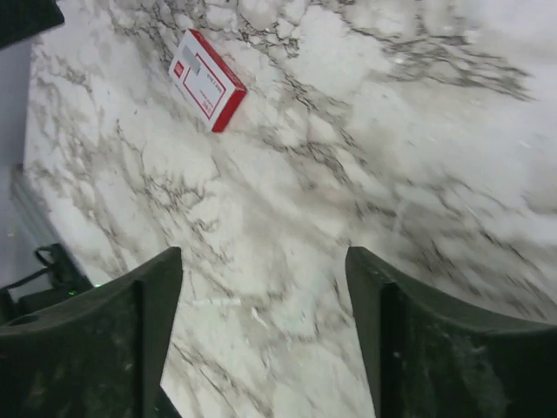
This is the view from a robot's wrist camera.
**Question:** Before grasping the red-and-white printed box at pixel x=200, y=73, does the gripper need to go left?
**Answer:** Yes

**Question:** The red-and-white printed box at pixel x=200, y=73: still ahead of the fingertips after they advance 3 inches in the direction they face?
**Answer:** Yes

